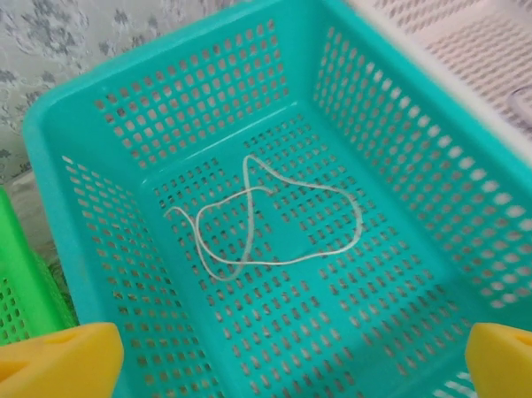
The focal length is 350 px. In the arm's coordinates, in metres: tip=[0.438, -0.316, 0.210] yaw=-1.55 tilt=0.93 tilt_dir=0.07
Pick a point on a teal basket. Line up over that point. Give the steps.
Teal basket: pixel (350, 336)
Spot straight below the gripper: (310, 376)
Gap right in the picture ~ 0.032 m
Gap up in the picture ~ 0.027 m
Picture right, in the arm's axes = (cos(yaw), sin(yaw)) = (cos(-1.55), sin(-1.55)) = (0.021, -1.000)
Picture up, in the arm's axes = (-sin(yaw), cos(yaw)) = (1.000, 0.021)
Move = gap right * picture right + gap up * picture up = 0.032 * (0.021, -1.000) + 0.027 * (1.000, 0.021) = (0.028, -0.031) m
Target = tip + move = (0.438, -0.316) + (0.028, -0.031) = (0.466, -0.347) m
Length of the move = sqrt(0.028**2 + (-0.031)**2) = 0.042 m
Lined up to begin with (within 0.02 m)? 0.042 >= 0.02, so no
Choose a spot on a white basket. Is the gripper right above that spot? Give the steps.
White basket: pixel (490, 48)
Spot straight below the gripper: (310, 376)
Gap right in the picture ~ 0.212 m
Gap up in the picture ~ 0.327 m
Picture right, in the arm's axes = (cos(yaw), sin(yaw)) = (cos(-1.55), sin(-1.55)) = (0.021, -1.000)
Picture up, in the arm's axes = (-sin(yaw), cos(yaw)) = (1.000, 0.021)
Move = gap right * picture right + gap up * picture up = 0.212 * (0.021, -1.000) + 0.327 * (1.000, 0.021) = (0.331, -0.205) m
Target = tip + move = (0.438, -0.316) + (0.331, -0.205) = (0.769, -0.521) m
Length of the move = sqrt(0.331**2 + (-0.205)**2) = 0.389 m
Lined up (within 0.02 m)? 0.389 >= 0.02, so no
